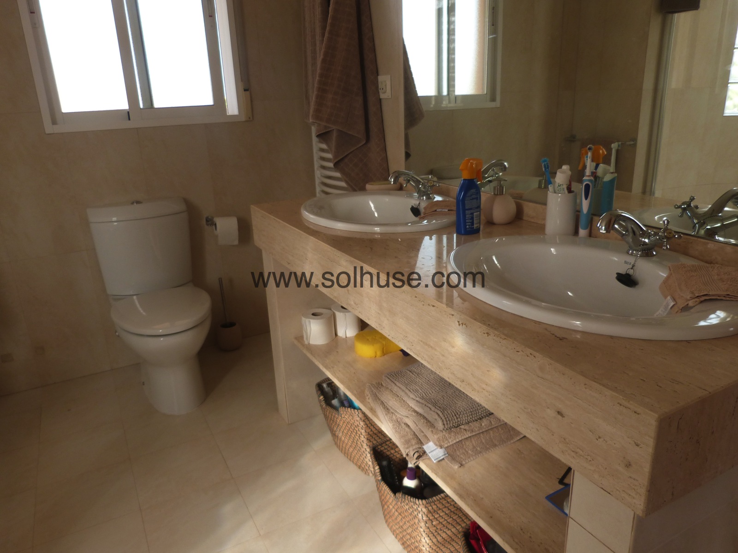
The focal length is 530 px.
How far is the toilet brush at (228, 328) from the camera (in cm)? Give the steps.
Edge pixels: (221, 278), (221, 349)
True span across the line of sight ≈ 36.0 cm
Apparent span = 349 − 278 = 71 px
Distance = focal length × true span ÷ apparent span = 530 × 36.0 ÷ 71 = 268.7 cm
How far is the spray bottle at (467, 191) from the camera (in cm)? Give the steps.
Edge pixels: (469, 157), (467, 234)
True span across the line of sight ≈ 20.8 cm
Apparent span = √((469 − 467)² + (234 − 157)²) = 77 px
Distance = focal length × true span ÷ apparent span = 530 × 20.8 ÷ 77 = 143.2 cm
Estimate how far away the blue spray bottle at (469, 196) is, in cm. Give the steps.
Edge pixels: (470, 158), (467, 234)
True span across the line of sight ≈ 20.8 cm
Apparent span = √((470 − 467)² + (234 − 158)²) = 76 px
Distance = focal length × true span ÷ apparent span = 530 × 20.8 ÷ 76 = 145.1 cm
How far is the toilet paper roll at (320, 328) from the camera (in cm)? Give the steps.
Edge pixels: (318, 308), (318, 344)
True span across the line of sight ≈ 13.0 cm
Apparent span = 344 − 308 = 36 px
Distance = focal length × true span ÷ apparent span = 530 × 13.0 ÷ 36 = 191.4 cm
